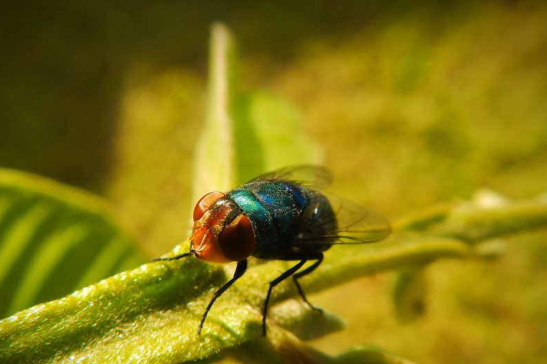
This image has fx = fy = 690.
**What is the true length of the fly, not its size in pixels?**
0.4 inches

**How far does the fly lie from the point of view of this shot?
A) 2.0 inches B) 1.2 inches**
B) 1.2 inches

